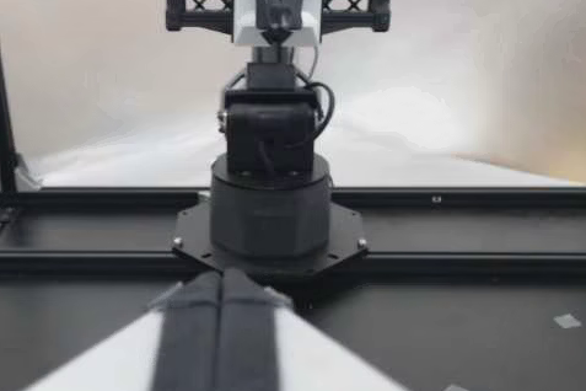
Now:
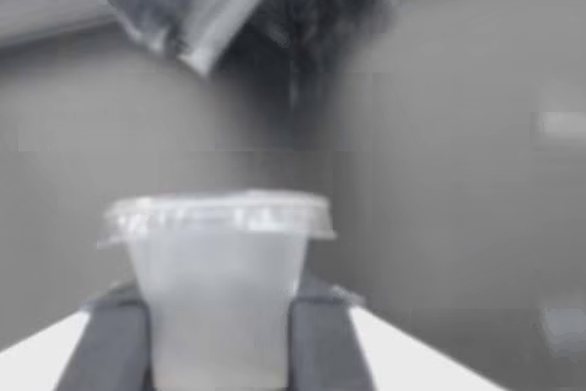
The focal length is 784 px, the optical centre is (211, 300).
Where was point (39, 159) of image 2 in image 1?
[97, 341]
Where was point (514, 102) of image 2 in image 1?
[427, 365]
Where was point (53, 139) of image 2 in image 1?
[108, 329]
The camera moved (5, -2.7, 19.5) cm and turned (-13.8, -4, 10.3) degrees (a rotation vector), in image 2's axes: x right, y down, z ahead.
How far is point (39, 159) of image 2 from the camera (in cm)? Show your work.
Match in image 1: (97, 341)
Lens distortion: small
Without the rotation = (97, 341) rotated by (13.8, 4, -10.3) degrees = (143, 167)
Disparity in x = 143 − 39 = 104 px
Pixels from centre = 143 − 211 = -68 px
Depth = (focal length × move right − pixels from centre × move ahead) ÷ disparity = (784 × 5 − (-68) × 19.5) ÷ 104 = (3920 − (-1326)) ÷ 104 = 5246 ÷ 104 = 50.4 cm
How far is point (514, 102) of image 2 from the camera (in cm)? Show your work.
Match in image 1: (427, 365)
Lens distortion: small
Without the rotation = (427, 365) rotated by (13.8, 4, -10.3) degrees = (482, 129)
Disparity in x = 482 − 514 = -32 px
Pixels from centre = 482 − 211 = 271 px
Depth = (focal length × move right − pixels from centre × move ahead) ÷ disparity = (784 × 5 − 271 × 19.5) ÷ (-32) = (3920 − 5284.5) ÷ (-32) = -1364.5 ÷ (-32) = 42.6 cm
